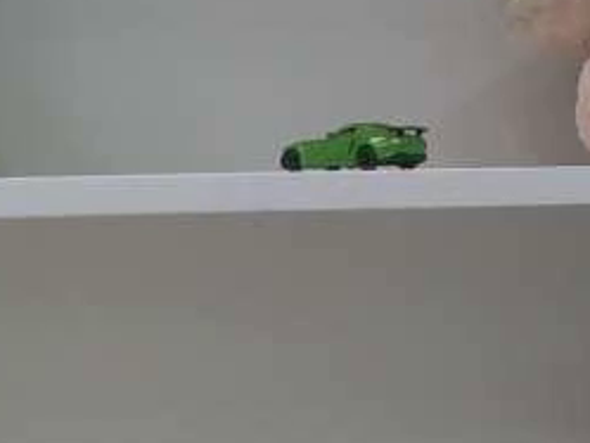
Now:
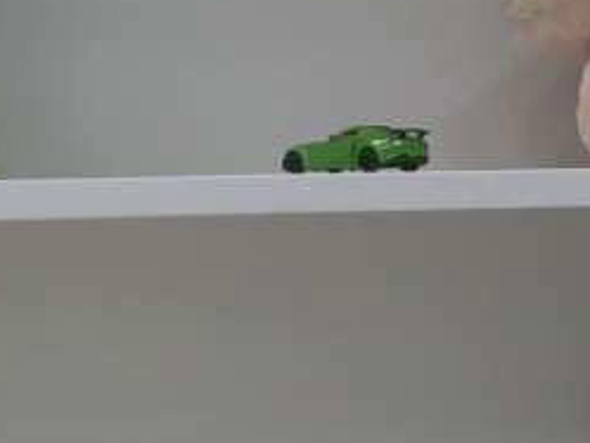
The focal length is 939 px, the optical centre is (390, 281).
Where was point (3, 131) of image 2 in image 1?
[1, 129]
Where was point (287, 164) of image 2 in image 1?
[286, 162]
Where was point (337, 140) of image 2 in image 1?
[335, 138]
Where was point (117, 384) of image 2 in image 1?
[115, 383]
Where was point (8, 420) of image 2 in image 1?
[6, 419]
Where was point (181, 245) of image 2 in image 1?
[179, 243]
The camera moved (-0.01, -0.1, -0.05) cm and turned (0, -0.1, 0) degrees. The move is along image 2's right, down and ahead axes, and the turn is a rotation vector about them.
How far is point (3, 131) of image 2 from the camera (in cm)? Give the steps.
Same point in image 1: (1, 129)
Lens distortion: small
Corrected for the turn = (1, 129) rotated by (0, 0.1, 0) degrees = (3, 129)
Shift in y = 129 - 131 = -2 px, too small to triangulate
Depth ≈ 65.3 cm
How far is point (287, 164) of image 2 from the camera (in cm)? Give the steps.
Same point in image 1: (286, 162)
Lens distortion: small
Corrected for the turn = (286, 162) rotated by (0, 0.1, 0) degrees = (288, 162)
Shift in y = 162 - 164 = -2 px, too small to triangulate
Depth ≈ 50.4 cm
